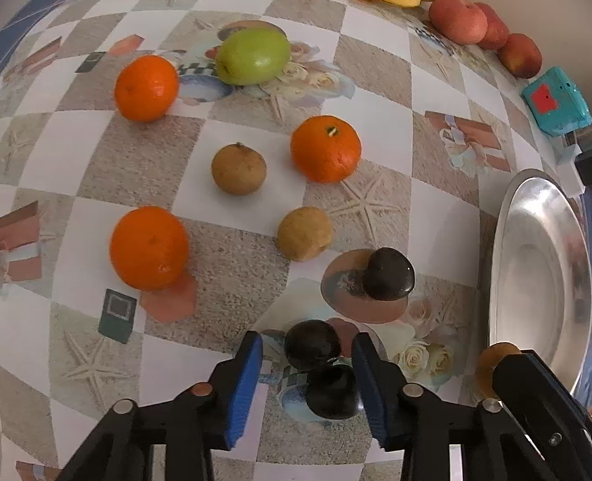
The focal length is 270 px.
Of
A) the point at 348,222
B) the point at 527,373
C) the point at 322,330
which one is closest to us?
the point at 527,373

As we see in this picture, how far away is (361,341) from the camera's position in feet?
0.343

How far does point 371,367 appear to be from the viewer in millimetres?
88

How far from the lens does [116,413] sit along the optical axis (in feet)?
0.188

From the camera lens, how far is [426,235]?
0.519 feet

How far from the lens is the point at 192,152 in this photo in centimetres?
14.0

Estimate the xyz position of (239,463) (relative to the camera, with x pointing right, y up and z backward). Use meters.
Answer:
(-0.032, -0.120, -0.109)

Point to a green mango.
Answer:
(253, 56)

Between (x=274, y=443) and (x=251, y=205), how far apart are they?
12.8 centimetres

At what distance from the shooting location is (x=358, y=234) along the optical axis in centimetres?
14.8

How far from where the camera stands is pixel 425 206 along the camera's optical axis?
16.3 cm

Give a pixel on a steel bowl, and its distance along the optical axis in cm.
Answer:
(534, 282), 17.8 cm

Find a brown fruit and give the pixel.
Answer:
(487, 360)

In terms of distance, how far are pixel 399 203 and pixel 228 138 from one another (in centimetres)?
10.9

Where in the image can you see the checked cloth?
(56,176)

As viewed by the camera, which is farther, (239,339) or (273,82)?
(273,82)

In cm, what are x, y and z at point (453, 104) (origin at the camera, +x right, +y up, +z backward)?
(13.8, 12.6, -19.2)

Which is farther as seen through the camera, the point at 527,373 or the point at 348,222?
the point at 348,222

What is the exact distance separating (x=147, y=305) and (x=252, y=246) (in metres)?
0.062

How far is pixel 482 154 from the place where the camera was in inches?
7.37

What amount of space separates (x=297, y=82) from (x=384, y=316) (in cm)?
16.0
